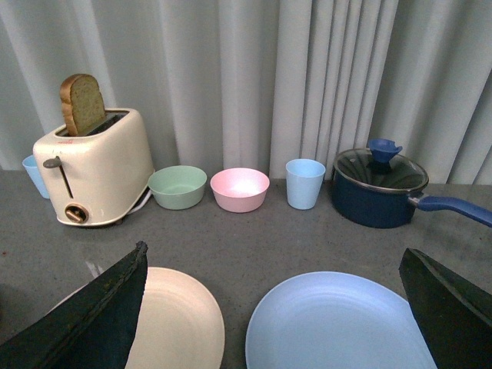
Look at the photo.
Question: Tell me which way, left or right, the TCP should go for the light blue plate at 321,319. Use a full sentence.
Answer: To line up with the light blue plate at 321,319, the gripper must shift right.

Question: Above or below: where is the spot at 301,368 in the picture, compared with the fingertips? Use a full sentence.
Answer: The spot at 301,368 appears below the fingertips in the picture.

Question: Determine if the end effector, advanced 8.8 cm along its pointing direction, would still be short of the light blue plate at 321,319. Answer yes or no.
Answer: yes

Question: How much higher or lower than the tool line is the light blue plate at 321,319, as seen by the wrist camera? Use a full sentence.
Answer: In the eye-in-hand camera, the up/down gap between the gripper's aim and the light blue plate at 321,319 is 27.0 cm down.

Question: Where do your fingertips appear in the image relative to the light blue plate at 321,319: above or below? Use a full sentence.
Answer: The fingertips appear above the light blue plate at 321,319 in the image.

